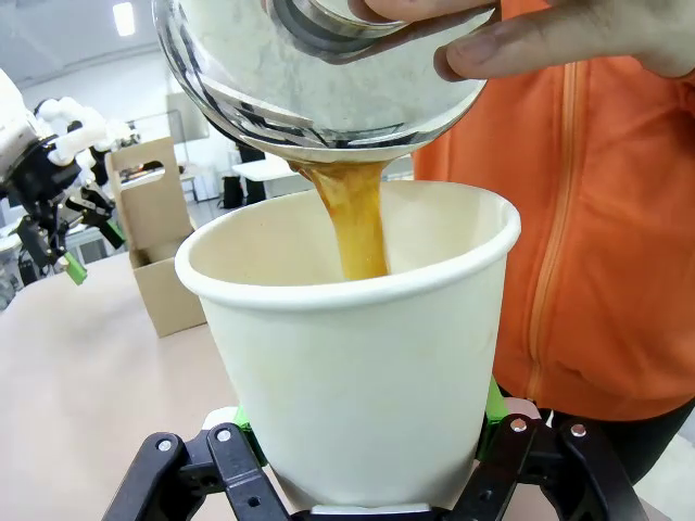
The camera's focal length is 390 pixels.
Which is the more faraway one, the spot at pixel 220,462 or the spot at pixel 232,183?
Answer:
spot at pixel 232,183
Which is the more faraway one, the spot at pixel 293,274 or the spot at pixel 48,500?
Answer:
spot at pixel 48,500
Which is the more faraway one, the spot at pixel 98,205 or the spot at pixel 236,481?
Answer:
spot at pixel 98,205
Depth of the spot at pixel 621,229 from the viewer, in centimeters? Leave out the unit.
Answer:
20.1
